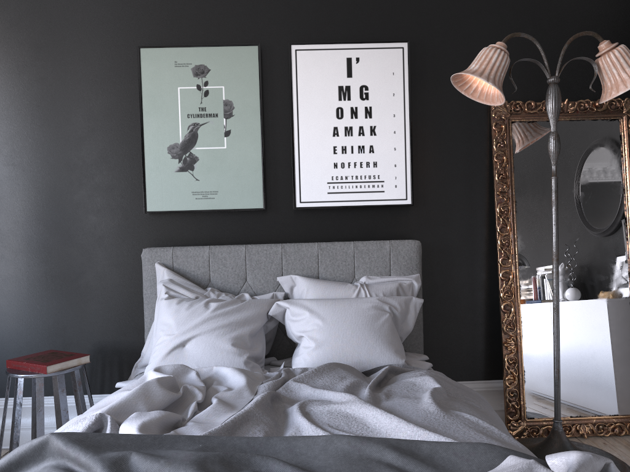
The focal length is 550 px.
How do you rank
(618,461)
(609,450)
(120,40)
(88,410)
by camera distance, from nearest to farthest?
(88,410) → (618,461) → (609,450) → (120,40)

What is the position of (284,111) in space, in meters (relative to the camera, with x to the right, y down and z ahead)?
(-0.20, -0.89, 3.59)

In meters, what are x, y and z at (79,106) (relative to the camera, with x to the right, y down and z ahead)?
(-1.54, -0.92, 3.56)

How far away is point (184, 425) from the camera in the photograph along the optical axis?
2.02m

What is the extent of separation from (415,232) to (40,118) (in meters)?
2.57

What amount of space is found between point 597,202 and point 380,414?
247 centimetres

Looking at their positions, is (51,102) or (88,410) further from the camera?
(51,102)

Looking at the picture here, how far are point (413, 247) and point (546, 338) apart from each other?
1.05m

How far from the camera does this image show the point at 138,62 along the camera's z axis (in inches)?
138

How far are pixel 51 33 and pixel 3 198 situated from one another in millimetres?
1118

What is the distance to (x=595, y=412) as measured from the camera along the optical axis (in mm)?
3511

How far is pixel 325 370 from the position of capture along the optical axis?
99.1 inches

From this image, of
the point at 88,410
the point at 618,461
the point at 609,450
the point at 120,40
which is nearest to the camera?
the point at 88,410

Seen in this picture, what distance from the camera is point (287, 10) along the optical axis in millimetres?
3570

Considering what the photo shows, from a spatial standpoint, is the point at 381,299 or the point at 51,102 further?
the point at 51,102

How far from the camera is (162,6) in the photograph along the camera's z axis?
3.55 metres

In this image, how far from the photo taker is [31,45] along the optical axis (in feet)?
11.6

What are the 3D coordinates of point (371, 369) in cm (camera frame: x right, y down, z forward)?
(29, 64, 284)

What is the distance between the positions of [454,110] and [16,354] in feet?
10.9

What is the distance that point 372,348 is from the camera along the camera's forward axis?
2.85 metres

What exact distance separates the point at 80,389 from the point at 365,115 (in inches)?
93.5

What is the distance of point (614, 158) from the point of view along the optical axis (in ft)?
11.8

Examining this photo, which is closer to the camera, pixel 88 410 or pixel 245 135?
pixel 88 410
